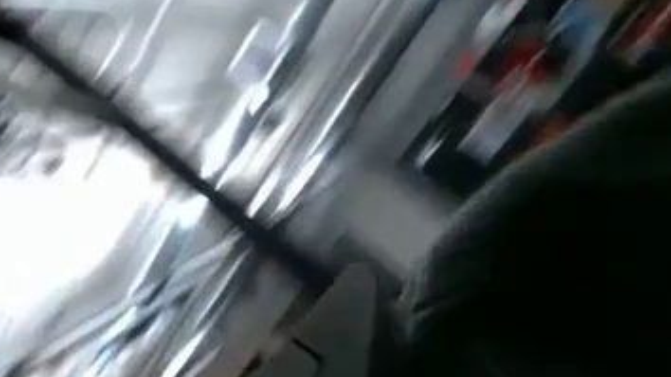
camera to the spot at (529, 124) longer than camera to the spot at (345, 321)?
Yep
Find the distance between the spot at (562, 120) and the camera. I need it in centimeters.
I'd estimate 219.7 centimetres.
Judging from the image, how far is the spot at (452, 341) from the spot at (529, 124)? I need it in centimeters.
Somewhere around 262.0 centimetres.
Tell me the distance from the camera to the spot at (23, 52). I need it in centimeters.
About 73.9 centimetres from the camera.
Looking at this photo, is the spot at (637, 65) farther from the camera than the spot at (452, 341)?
Yep
